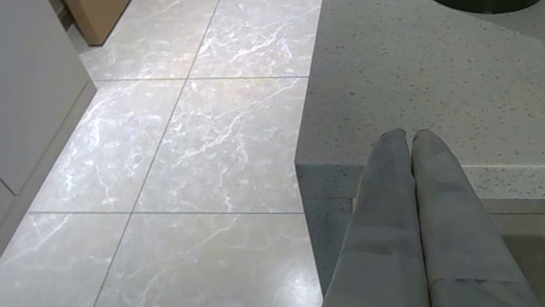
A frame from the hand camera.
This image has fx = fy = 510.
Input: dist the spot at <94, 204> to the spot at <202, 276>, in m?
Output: 0.5 m
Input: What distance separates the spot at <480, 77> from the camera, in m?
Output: 0.4 m
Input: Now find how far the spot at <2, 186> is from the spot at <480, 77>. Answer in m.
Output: 1.5 m
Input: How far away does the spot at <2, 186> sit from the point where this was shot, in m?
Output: 1.5 m
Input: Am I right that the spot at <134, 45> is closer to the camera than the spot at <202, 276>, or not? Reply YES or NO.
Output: NO
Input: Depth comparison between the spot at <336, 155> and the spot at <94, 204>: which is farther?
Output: the spot at <94, 204>
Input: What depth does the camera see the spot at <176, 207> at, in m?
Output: 1.6 m
